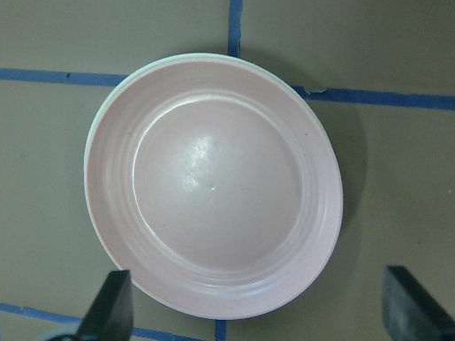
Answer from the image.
(1) What is the lateral distance, with direction, from the gripper tips to the cream plate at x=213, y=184? Use a full sentence.
Solution: The left/right displacement of the cream plate relative to the tool tip is 2.1 centimeters to the left.
(2) In the direction the gripper is pointing, how far off is the cream plate? Use a full sentence.
Solution: Counting only the direction the gripper points, the cream plate is ahead of the jaw tips by 17.6 centimeters.
